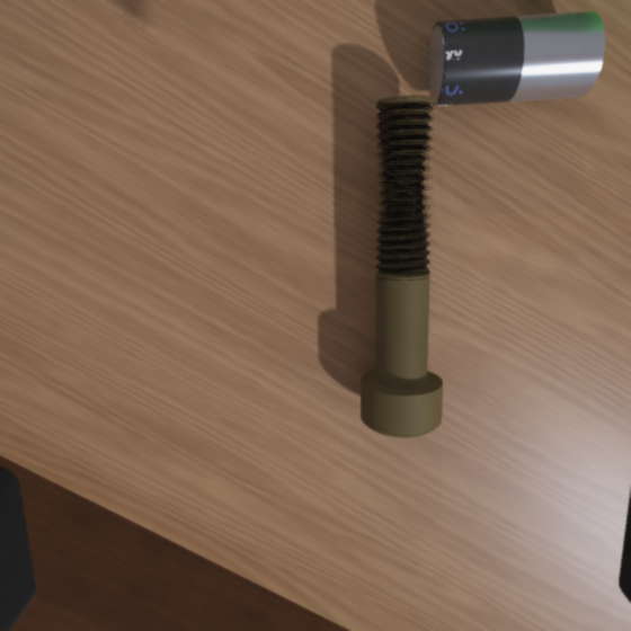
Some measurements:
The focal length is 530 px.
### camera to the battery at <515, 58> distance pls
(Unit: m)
0.166 m

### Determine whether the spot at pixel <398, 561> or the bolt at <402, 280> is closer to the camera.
The bolt at <402, 280>

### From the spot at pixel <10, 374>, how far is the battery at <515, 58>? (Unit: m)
0.221 m

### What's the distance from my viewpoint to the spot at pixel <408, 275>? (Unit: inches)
7.2 in

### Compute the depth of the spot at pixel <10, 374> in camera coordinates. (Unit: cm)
21.8 cm

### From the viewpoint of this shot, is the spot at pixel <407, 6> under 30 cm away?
Yes

